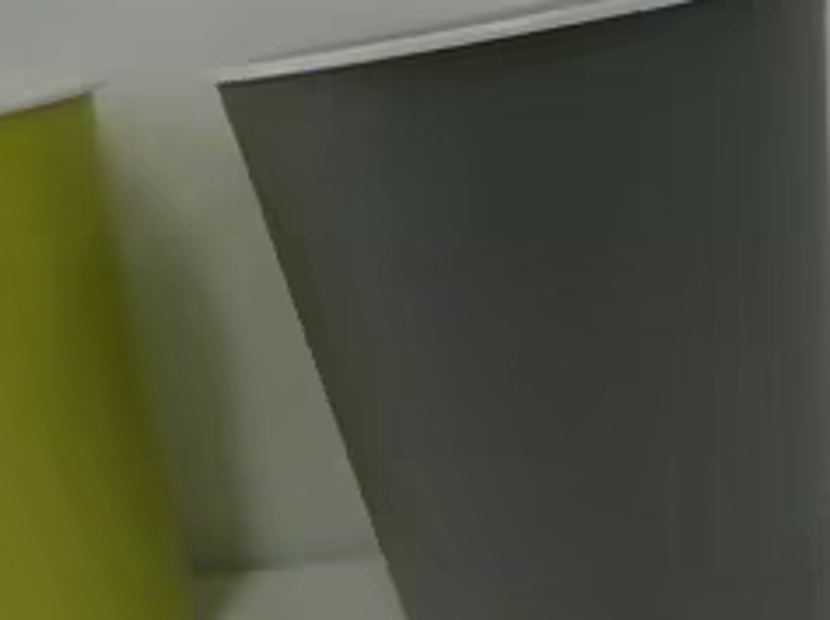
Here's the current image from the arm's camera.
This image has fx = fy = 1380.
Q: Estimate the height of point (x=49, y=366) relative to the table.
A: 141 mm
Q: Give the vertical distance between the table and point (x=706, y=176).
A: 178 mm
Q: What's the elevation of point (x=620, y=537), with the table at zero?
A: 75 mm
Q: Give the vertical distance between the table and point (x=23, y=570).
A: 74 mm
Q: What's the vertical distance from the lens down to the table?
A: 243 mm
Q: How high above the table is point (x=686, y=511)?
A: 78 mm
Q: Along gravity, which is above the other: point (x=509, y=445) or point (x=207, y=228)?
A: point (x=207, y=228)
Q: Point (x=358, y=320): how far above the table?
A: 151 mm
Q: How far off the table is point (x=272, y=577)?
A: 0 mm
